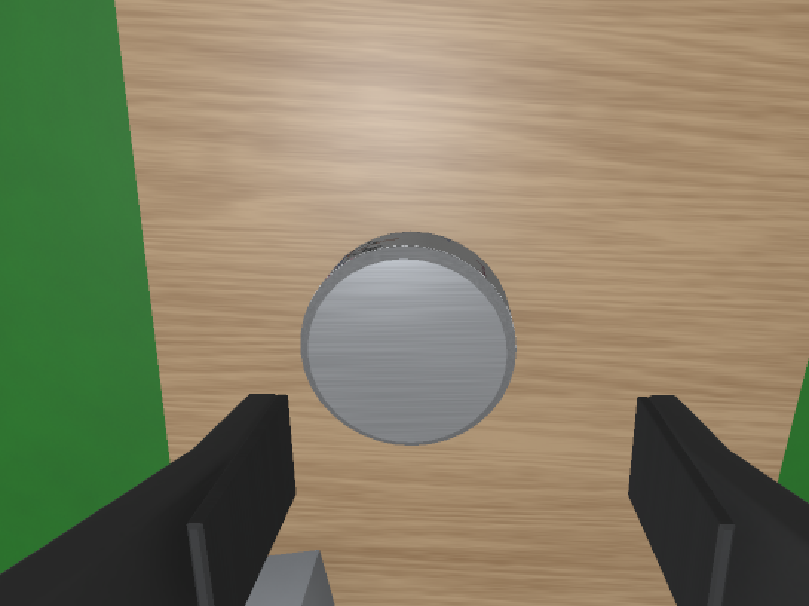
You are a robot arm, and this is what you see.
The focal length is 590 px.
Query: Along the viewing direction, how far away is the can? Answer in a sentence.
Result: The can lies at roughly 22 cm from the camera.
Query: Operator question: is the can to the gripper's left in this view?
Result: Yep
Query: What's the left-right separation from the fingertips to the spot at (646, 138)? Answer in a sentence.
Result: To be in line with the spot at (646, 138), the fingertips should slide 7 cm to the right.
